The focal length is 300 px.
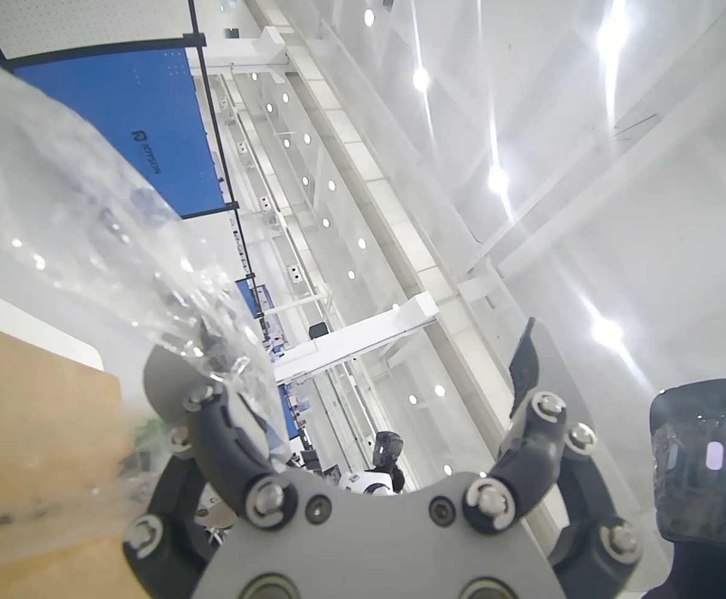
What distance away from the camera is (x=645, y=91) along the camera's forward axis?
10.848ft

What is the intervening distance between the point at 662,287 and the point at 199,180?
18.909ft

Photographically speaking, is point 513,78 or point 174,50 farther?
point 513,78

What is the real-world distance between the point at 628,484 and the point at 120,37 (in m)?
8.233

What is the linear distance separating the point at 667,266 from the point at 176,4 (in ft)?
18.671

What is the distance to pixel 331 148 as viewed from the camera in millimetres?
8366

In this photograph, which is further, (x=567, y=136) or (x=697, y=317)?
(x=567, y=136)

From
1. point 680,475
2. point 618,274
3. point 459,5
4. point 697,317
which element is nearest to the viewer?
point 680,475

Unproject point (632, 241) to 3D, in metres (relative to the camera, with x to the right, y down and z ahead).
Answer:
(3.864, -0.838, 3.865)

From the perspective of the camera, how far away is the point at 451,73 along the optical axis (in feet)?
18.621

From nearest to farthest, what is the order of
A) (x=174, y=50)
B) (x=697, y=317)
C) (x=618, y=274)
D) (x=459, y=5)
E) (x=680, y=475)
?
(x=680, y=475)
(x=174, y=50)
(x=697, y=317)
(x=618, y=274)
(x=459, y=5)

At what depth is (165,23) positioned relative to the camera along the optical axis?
1.575m

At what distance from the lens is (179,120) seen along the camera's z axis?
81.37 inches

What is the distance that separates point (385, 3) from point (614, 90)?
551.5 centimetres

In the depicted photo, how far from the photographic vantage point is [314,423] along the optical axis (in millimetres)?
8870

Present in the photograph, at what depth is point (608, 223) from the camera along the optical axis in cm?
406.6

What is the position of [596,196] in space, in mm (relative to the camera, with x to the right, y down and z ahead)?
(3491, -1551, 4117)

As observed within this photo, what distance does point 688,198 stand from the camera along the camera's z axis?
3187 millimetres

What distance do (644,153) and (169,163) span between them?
5433 millimetres

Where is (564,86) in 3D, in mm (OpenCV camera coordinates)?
(3049, -3271, 4129)

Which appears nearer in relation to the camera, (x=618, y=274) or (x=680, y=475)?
(x=680, y=475)

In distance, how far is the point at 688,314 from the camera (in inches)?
136.81

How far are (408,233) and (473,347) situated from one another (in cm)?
328.6
